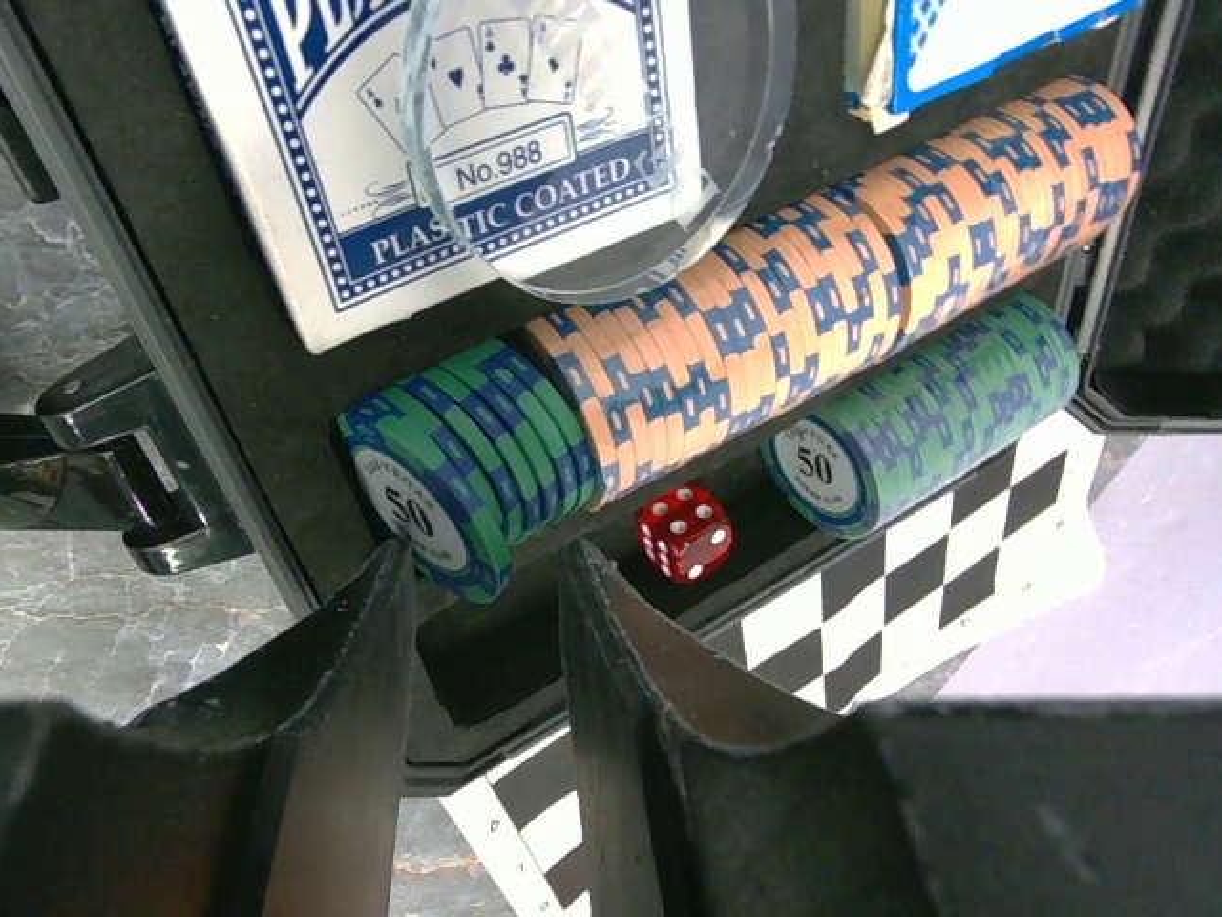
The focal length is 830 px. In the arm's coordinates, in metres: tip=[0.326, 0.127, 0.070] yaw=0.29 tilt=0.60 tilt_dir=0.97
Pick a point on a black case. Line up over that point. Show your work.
Black case: pixel (86, 67)
Going straight down, the gripper lands at: (369, 417)
Offset right in the picture ≈ -0.048 m
Offset up in the picture ≈ 0.082 m
Picture right, in the arm's axes = (cos(yaw), sin(yaw)) = (cos(0.29), sin(0.29)) = (0.958, 0.286)
Picture up, in the arm's axes = (-sin(yaw), cos(yaw)) = (-0.286, 0.958)
Move = offset right × picture right + offset up × picture up = -0.048 × (0.958, 0.286) + 0.082 × (-0.286, 0.958) = (-0.069, 0.065) m
Target = tip + move = (0.326, 0.127) + (-0.069, 0.065) = (0.257, 0.192) m
Distance to move = √((-0.069)² + 0.065²) = 0.095 m
Lined up to begin with (within 0.02 m)? 0.095 ≥ 0.02, so no
